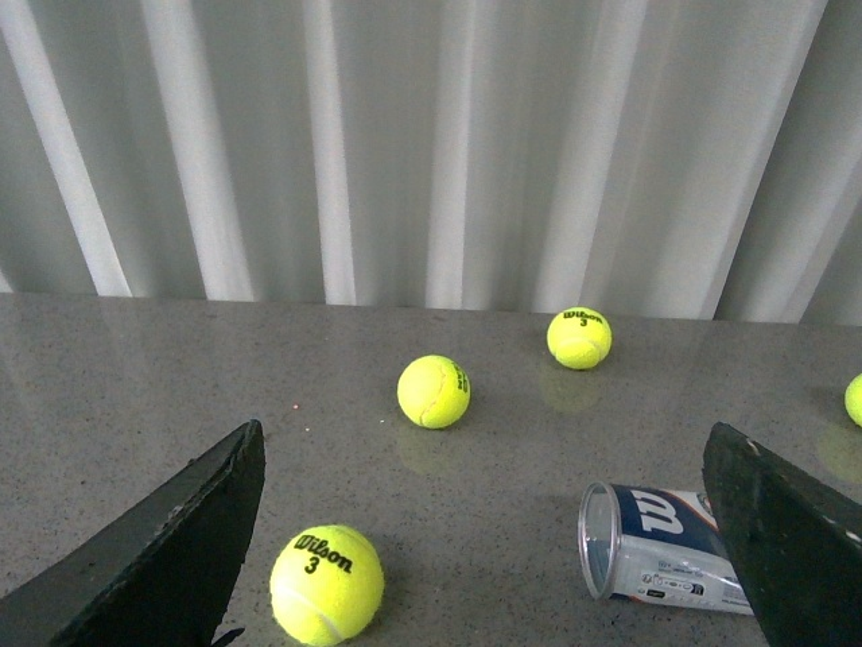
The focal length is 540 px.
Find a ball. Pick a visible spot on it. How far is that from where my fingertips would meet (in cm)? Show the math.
Where the fingertips would meet: at (477, 444), depth ≈ 10.2 cm
Ball: at (327, 573), depth ≈ 30.9 cm
Ahead = object depth - fingertip depth = 30.9 - 10.2 = 20.7 cm
Right of the fingertips ≈ -6.8 cm
Down from the fingertips ≈ 11.8 cm
Total distance = √(ahead² + right² + down²) = √(20.7² + (-6.8)² + 11.8²) = 24.8 cm
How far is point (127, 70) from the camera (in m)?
0.576
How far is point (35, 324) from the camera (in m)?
0.627
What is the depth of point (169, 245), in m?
0.692
